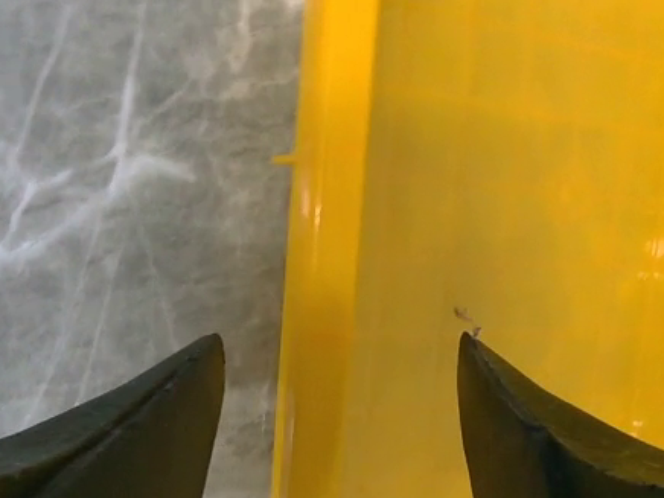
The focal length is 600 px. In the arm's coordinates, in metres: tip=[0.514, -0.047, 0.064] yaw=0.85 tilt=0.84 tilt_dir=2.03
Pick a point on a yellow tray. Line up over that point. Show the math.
Yellow tray: at (334, 143)
Where the gripper would land: (337, 351)
Offset right in the image ~ -0.006 m
Offset up in the image ~ 0.049 m
Image right, in the arm's axes = (cos(yaw), sin(yaw)) = (cos(0.85), sin(0.85)) = (0.660, 0.751)
Image up, in the arm's axes = (-sin(yaw), cos(yaw)) = (-0.751, 0.660)
Move = offset right * image right + offset up * image up = -0.006 * (0.660, 0.751) + 0.049 * (-0.751, 0.660) = (-0.041, 0.028) m
Target = tip + move = (0.514, -0.047) + (-0.041, 0.028) = (0.473, -0.019) m
Length of the move = sqrt((-0.041)**2 + 0.028**2) = 0.050 m
Lined up already (within 0.02 m)? 0.050 >= 0.02, so no
